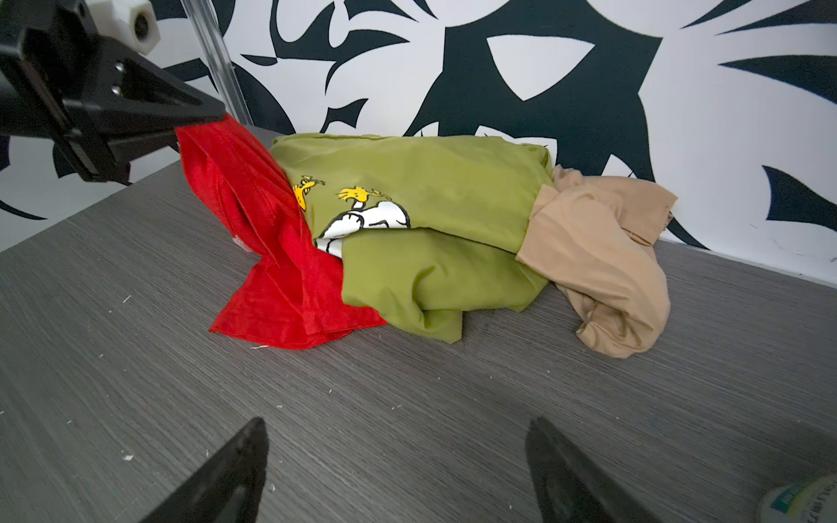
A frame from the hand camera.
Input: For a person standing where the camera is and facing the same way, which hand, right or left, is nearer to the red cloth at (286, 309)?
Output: left
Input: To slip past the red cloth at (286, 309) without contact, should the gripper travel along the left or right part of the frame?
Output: right
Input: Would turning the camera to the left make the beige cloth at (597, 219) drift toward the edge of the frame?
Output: yes
